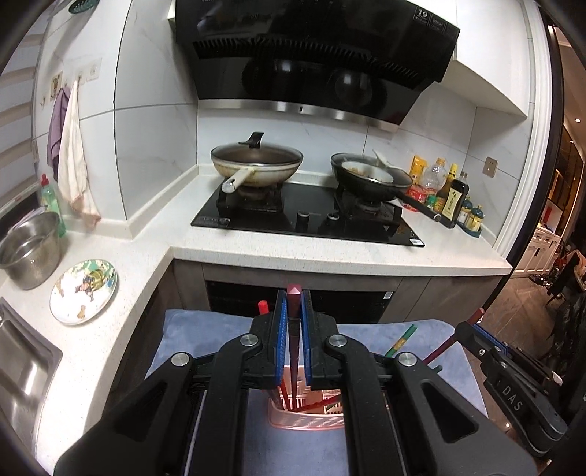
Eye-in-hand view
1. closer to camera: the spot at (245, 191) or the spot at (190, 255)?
the spot at (190, 255)
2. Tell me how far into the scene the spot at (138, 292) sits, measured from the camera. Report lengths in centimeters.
37.7 cm
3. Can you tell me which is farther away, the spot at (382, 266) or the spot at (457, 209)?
the spot at (457, 209)
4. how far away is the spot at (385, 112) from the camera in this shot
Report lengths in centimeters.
78.5 cm
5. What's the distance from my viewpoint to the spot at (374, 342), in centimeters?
42.1 cm
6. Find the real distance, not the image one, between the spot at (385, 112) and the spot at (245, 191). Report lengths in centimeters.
65.9 cm
